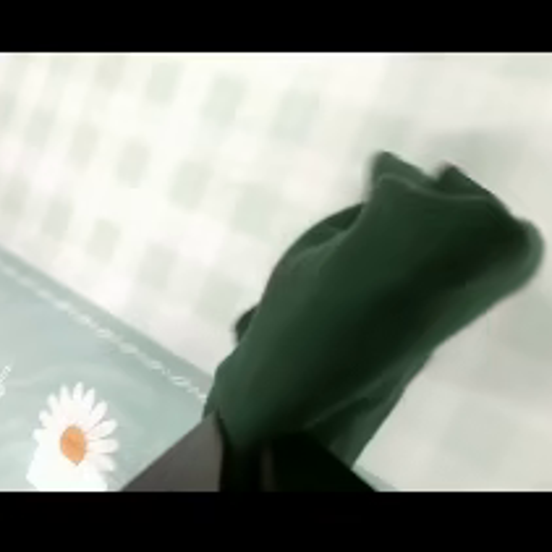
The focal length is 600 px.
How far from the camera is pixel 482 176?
0.41m

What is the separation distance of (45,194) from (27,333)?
153 millimetres

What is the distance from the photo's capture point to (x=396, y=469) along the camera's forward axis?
0.42 meters

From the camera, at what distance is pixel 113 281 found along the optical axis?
1.887ft

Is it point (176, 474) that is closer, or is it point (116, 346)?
point (176, 474)

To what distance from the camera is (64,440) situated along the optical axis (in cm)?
59.2

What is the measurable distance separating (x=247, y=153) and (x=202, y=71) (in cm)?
9.3

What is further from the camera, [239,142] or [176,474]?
[239,142]

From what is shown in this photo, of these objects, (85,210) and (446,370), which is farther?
(85,210)

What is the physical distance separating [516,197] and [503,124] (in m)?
0.05

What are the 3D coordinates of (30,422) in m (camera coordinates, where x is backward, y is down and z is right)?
(-0.622, 0.157, -0.263)

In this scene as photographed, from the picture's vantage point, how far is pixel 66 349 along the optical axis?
1.978 ft

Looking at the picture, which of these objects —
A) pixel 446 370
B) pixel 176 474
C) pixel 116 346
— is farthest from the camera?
pixel 116 346

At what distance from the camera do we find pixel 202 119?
20.95 inches

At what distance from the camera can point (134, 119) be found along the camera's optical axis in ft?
1.89

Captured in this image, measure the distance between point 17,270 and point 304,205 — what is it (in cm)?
36.8

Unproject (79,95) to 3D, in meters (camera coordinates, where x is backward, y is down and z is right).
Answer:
(-0.623, -0.188, -0.204)

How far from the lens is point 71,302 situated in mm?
606

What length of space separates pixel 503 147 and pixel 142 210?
0.32 metres

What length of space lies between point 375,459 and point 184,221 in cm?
25.9

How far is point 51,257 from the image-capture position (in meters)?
0.63

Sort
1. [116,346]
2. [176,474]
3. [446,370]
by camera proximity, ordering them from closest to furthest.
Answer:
[176,474], [446,370], [116,346]

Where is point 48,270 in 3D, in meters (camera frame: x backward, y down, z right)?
(-0.631, -0.006, -0.244)
